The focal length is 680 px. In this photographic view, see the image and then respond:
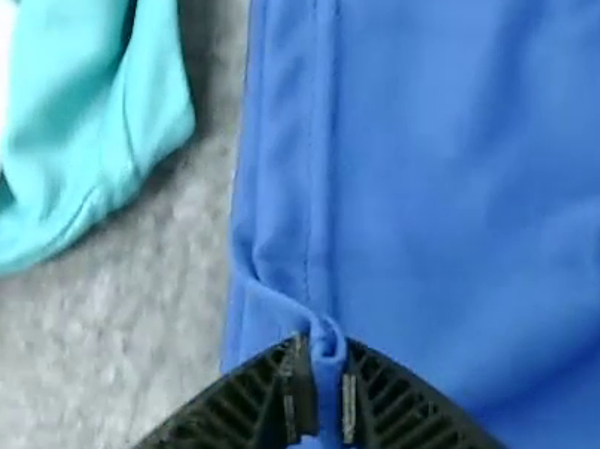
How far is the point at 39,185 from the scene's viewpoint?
6.73 inches

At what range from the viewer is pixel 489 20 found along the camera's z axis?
167 mm

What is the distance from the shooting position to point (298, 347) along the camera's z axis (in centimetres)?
12.5

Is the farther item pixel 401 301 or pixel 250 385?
pixel 401 301

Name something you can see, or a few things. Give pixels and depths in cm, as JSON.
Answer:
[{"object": "teal garment", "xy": [87, 75], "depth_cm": 17.2}]

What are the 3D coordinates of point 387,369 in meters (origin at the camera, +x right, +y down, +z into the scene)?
(0.015, 0.025, 0.114)

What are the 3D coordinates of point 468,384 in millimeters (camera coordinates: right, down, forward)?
(40, 38, 158)

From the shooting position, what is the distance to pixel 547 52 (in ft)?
0.545

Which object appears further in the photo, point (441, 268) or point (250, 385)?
point (441, 268)

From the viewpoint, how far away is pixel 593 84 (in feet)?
0.541

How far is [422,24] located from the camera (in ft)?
0.555

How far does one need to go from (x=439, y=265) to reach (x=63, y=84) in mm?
102

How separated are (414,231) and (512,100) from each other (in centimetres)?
4.1

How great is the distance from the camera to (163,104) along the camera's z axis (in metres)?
0.168

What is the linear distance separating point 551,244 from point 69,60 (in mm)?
125

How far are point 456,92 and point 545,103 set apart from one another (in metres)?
0.022

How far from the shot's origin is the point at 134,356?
0.184 meters
